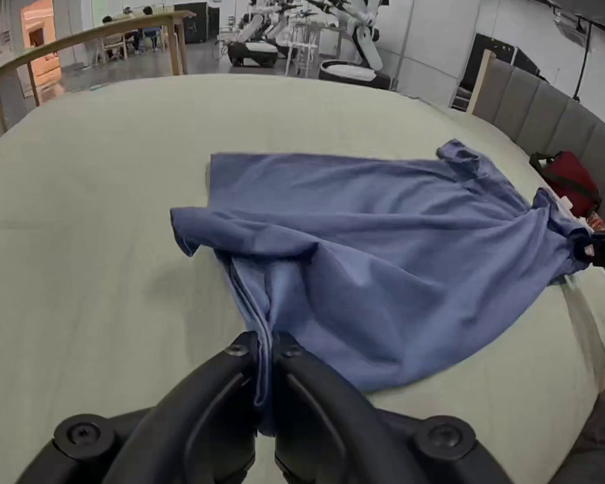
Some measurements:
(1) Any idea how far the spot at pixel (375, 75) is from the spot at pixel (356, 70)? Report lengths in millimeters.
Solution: 206 mm.
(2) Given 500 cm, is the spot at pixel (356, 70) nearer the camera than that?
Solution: Yes.
